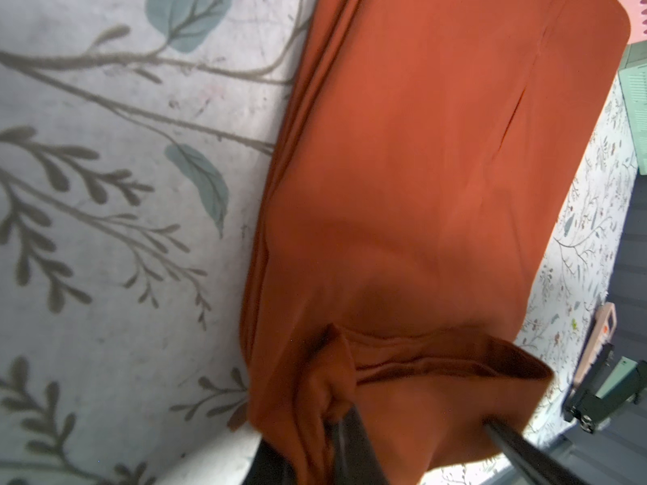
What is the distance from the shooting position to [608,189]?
399mm

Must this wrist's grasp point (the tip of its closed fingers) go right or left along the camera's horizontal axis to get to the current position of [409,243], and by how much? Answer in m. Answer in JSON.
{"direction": "right", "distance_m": 0.043}

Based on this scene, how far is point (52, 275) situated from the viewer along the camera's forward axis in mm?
60

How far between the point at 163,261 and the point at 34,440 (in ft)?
0.159

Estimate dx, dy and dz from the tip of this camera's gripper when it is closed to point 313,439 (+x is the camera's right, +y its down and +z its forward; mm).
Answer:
(2, -4, -28)

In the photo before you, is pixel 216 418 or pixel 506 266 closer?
pixel 216 418

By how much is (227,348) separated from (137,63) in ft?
0.261

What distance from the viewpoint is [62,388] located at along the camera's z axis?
6.4 cm

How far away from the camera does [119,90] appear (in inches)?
2.47

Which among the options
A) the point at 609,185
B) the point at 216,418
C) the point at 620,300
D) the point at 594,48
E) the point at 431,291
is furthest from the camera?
the point at 620,300

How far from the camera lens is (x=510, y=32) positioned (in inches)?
6.06

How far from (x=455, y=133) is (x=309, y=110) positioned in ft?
0.265

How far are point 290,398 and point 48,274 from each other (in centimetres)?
7.2

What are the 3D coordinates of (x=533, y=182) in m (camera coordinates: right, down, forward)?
(0.147, -0.039, 0.199)

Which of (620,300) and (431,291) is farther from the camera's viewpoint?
(620,300)

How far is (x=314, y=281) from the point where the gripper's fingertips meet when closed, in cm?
3.7

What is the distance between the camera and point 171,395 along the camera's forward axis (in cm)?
8.0

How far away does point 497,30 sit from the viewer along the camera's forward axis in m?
0.145

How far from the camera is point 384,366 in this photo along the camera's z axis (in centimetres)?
13.0

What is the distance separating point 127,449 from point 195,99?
9.4 cm

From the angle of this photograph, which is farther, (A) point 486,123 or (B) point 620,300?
(B) point 620,300

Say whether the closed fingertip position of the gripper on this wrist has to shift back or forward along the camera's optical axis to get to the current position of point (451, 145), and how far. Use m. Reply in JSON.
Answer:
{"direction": "forward", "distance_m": 0.038}

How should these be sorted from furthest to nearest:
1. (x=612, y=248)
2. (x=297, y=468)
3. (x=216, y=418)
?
(x=612, y=248) > (x=216, y=418) > (x=297, y=468)

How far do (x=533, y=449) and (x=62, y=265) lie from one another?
0.664 ft

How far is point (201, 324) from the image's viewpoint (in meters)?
0.083

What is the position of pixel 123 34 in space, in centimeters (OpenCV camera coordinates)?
(-4.7, -4.6, 6.2)

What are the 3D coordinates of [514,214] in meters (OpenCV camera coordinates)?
(0.127, -0.017, 0.189)
